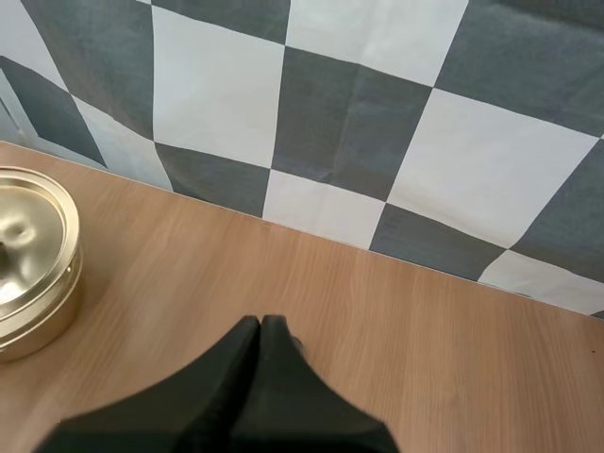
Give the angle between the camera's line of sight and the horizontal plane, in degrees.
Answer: 52°
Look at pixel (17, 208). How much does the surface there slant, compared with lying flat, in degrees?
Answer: 16°
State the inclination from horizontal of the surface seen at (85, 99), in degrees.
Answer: 89°
